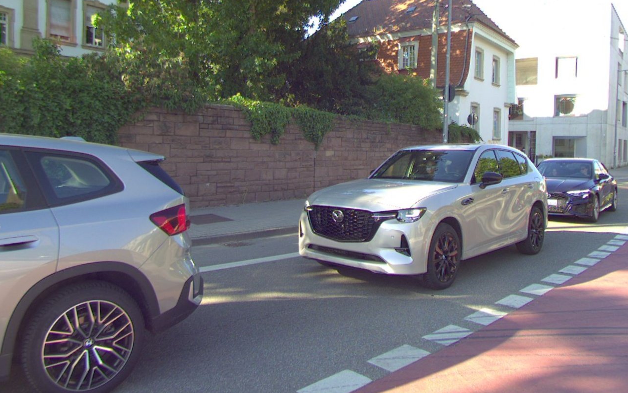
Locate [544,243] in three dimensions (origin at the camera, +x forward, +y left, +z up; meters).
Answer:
(8.38, -3.88, -0.76)

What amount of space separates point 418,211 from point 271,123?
8.06m

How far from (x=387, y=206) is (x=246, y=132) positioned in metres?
7.58

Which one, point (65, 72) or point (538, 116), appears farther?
point (538, 116)

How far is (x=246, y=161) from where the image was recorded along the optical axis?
40.7 ft

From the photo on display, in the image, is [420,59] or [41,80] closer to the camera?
[41,80]

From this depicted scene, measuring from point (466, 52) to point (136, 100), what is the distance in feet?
65.3

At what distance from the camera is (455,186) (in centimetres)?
591

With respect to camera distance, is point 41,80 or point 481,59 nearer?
point 41,80

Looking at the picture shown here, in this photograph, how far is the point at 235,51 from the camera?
47.7ft

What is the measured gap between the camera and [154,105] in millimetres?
10456

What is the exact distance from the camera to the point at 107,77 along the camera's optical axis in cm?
947

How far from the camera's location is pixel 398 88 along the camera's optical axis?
19.9m

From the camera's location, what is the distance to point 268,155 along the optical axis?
42.6 feet

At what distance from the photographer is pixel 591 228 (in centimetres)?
1003

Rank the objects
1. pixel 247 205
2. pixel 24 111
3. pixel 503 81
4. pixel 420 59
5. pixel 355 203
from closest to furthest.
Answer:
pixel 355 203, pixel 24 111, pixel 247 205, pixel 420 59, pixel 503 81

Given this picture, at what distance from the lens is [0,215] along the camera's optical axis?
2.79 metres

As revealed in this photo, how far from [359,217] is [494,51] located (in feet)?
88.2

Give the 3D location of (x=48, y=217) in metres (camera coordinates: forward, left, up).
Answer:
(2.90, 1.58, -0.12)

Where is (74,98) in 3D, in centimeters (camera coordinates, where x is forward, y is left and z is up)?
(923, 461, 181)

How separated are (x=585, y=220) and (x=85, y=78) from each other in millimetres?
10948

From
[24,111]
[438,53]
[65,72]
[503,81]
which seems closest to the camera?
[24,111]

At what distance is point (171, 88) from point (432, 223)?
7144 mm
